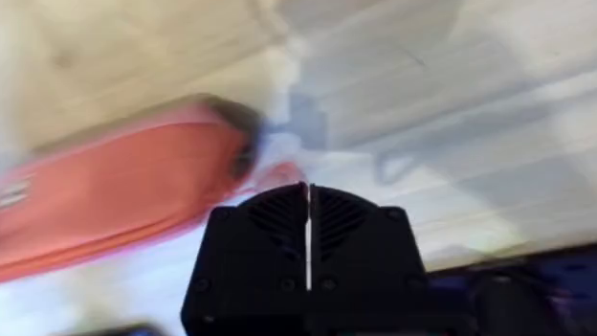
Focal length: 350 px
**How far away from the viewer does point <50, 136> sit (centimeters)? Number only.**
29.4

**What's the z-distance of point <569, 39> from the camera (centimeters)? Number only.**
20.4

**Okay, how far behind point <14, 83> does point <166, 287> sit (centimeters)? Number only.**
12.3

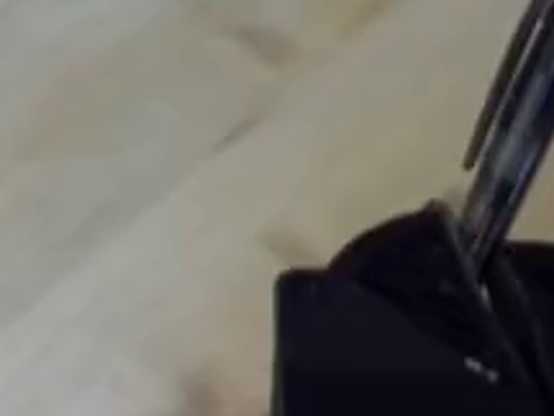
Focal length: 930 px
**How far away from the viewer does point <444, 129> sit (centimeters)? Number only.**
43.1

**What's the z-distance of point <232, 340> from the camera (centimeters)? Number only.**
40.3

